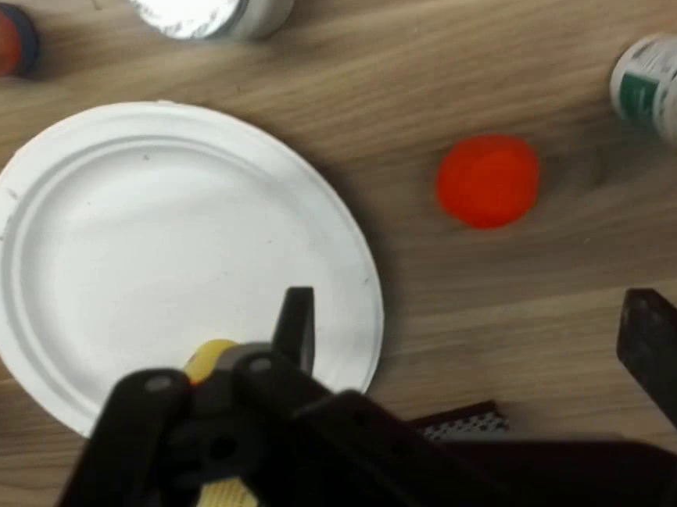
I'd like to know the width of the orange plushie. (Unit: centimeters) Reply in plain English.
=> 4.4 centimetres, roughly.
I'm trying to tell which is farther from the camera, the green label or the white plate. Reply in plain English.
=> The white plate lies farther out.
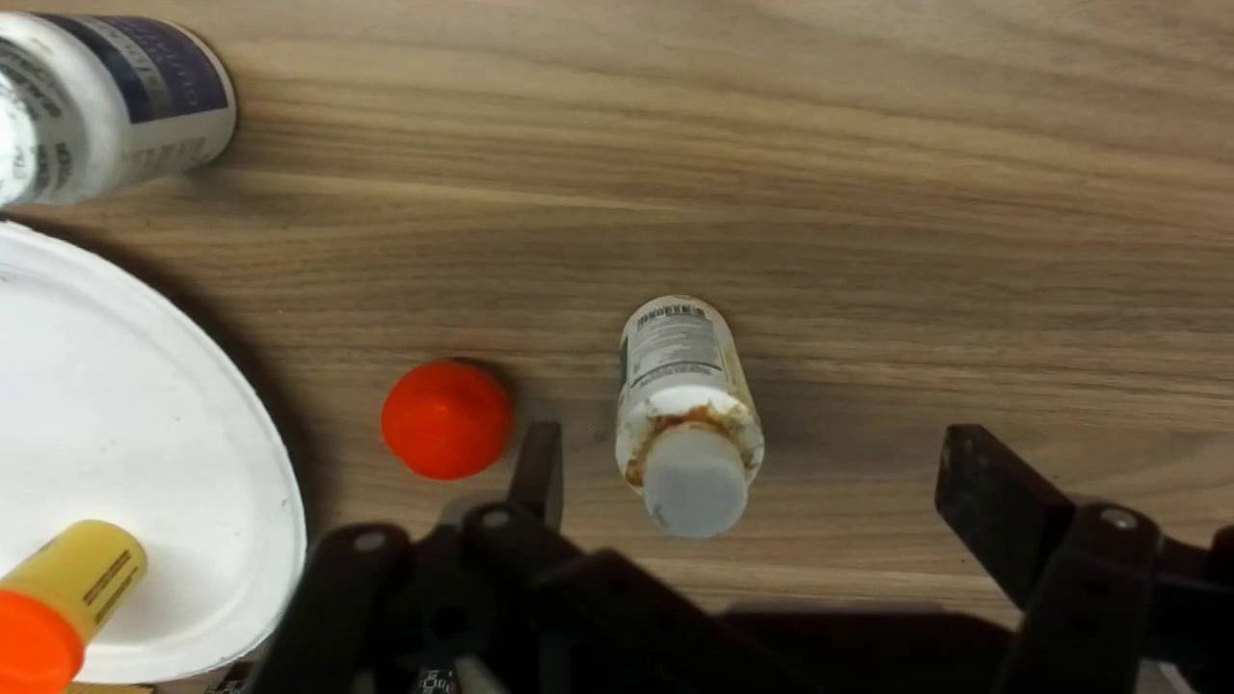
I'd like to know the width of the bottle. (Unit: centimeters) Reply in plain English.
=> 4.0 centimetres, roughly.
